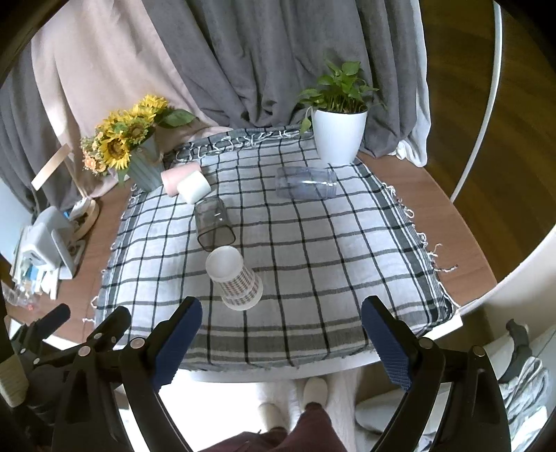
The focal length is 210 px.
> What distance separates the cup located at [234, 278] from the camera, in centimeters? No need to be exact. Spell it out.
Twenty-seven centimetres.
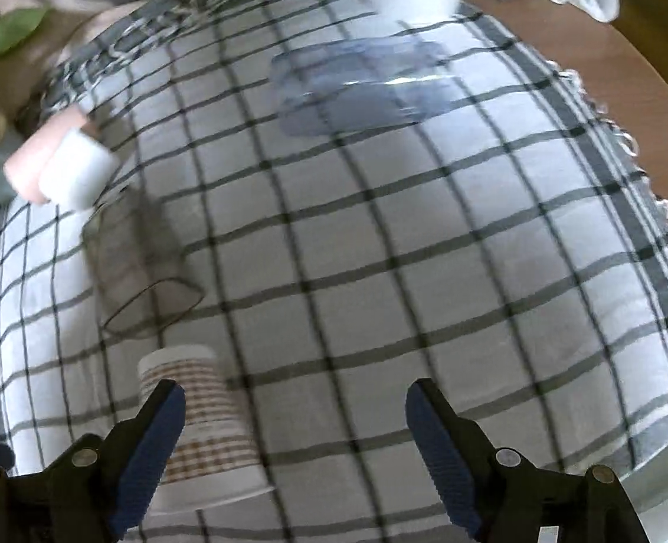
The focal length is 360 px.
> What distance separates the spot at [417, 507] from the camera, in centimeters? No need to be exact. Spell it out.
Eighteen centimetres.
